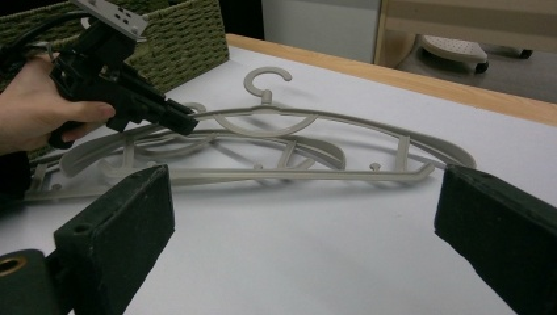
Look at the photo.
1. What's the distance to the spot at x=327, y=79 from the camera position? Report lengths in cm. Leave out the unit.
46.6
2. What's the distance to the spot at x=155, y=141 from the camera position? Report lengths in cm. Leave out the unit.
37.3
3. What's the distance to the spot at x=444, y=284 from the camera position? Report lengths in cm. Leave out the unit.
21.3
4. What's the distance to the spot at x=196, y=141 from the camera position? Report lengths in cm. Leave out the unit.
37.1
